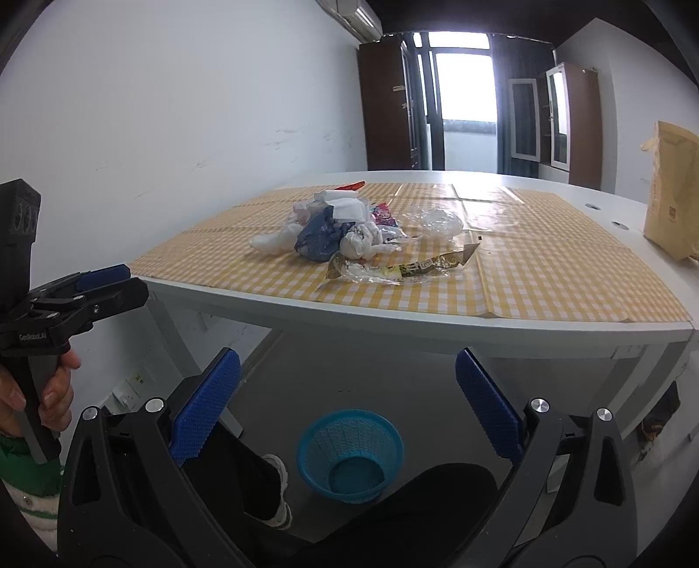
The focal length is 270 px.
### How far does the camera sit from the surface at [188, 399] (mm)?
The estimated depth of the surface at [188, 399] from the camera is 72 millimeters.

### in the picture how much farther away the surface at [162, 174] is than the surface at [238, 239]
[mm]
The surface at [162, 174] is farther from the camera than the surface at [238, 239] by 99 millimeters.

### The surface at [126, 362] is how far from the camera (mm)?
The surface at [126, 362] appears at a camera distance of 569 millimeters.

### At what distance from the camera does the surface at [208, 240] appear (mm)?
Seen from the camera, the surface at [208, 240] lies at a depth of 582 millimeters.

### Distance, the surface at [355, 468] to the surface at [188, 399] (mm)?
The distance separating the surface at [355, 468] and the surface at [188, 399] is roughly 891 millimeters.

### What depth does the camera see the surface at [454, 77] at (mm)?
The surface at [454, 77] appears at a camera distance of 2692 millimeters.

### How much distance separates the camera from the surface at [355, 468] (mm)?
The distance between the camera and the surface at [355, 468] comes out to 730 millimeters.

